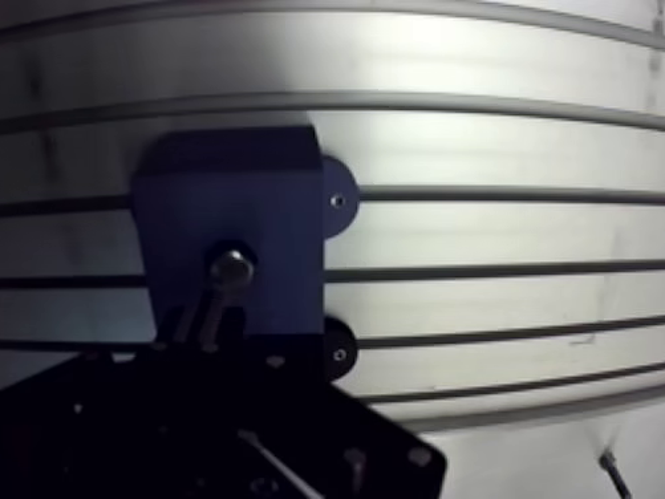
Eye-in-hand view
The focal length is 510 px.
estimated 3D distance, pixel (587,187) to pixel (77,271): 12 in.
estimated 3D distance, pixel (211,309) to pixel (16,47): 7 in.
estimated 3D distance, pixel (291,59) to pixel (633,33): 8 in.
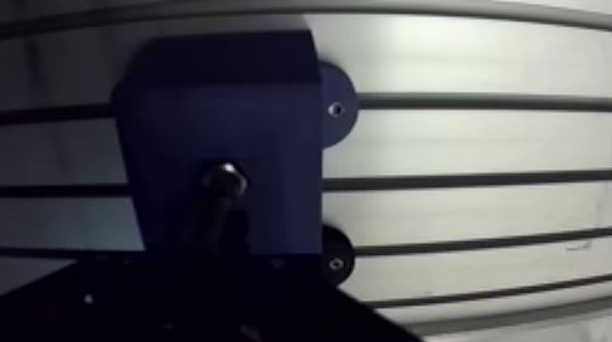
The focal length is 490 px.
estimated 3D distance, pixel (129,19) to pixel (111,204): 4 in.
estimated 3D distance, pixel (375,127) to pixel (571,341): 11 in.
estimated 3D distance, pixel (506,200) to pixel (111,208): 9 in.
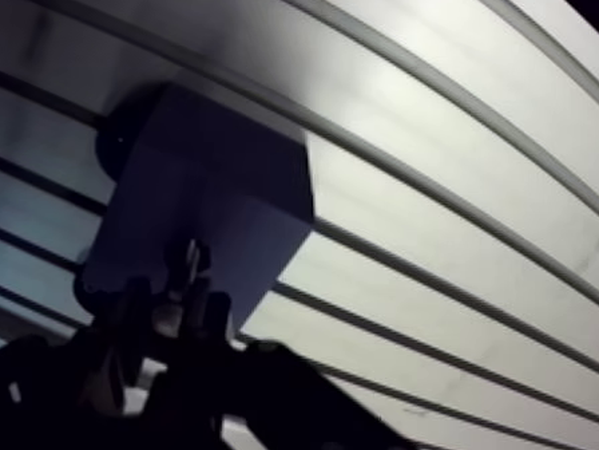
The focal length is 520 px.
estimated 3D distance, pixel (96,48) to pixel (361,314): 9 in.
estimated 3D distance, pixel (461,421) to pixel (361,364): 5 in.
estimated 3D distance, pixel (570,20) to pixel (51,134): 11 in.
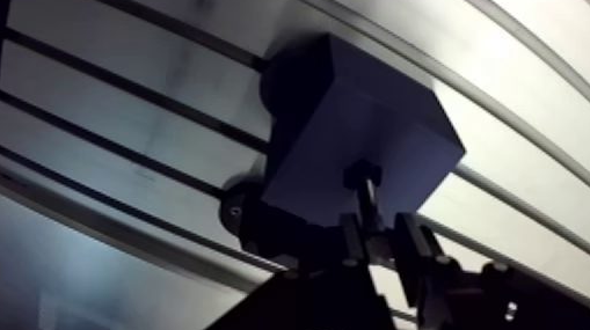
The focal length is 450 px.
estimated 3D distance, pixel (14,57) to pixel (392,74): 10 in.
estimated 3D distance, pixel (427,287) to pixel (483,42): 7 in.
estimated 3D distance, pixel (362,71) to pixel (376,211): 3 in.
